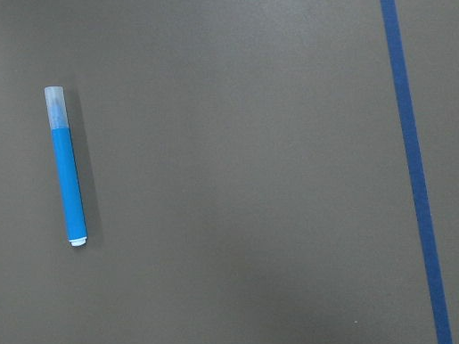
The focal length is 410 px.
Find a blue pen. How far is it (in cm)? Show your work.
Pixel: (53, 93)
Opposite edges: (53, 86), (79, 245)
Span in pixels = sqrt((79 - 53)^2 + (245 - 86)^2) = 161 px
Actual span: about 13.3 cm
Depth = focal length * actual span / span in pixels = 410 * 13.3 / 161 = 33.9 cm
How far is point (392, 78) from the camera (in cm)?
31.0
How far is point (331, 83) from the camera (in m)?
0.317
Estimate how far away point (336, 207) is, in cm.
31.7
